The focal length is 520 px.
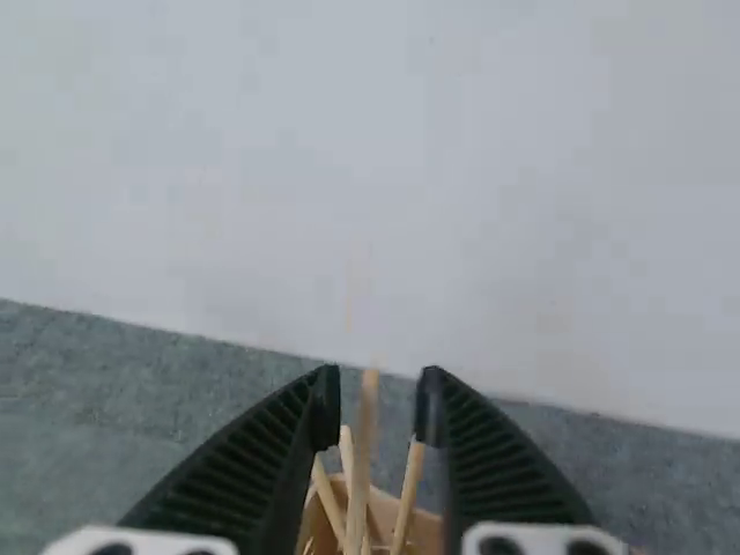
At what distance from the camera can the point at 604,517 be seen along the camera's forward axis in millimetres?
381

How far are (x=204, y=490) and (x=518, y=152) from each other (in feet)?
0.957

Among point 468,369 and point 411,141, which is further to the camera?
point 468,369

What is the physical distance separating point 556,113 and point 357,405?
0.260 metres

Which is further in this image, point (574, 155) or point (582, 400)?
point (582, 400)

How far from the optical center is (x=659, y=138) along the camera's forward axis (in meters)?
0.308

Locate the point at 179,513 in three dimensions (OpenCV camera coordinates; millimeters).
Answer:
(-30, 35, 78)

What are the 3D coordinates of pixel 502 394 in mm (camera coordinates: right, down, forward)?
(106, 103, 462)

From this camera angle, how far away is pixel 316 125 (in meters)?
0.337

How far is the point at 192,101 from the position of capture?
13.39 inches

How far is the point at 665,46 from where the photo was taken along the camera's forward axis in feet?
0.914

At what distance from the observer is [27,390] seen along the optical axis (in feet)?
1.319

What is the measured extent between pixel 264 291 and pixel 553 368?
0.250 metres

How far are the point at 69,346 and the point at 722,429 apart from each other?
55.6 cm

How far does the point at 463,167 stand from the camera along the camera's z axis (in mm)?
338

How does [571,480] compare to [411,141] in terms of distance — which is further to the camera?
[571,480]

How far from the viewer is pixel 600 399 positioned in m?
0.446
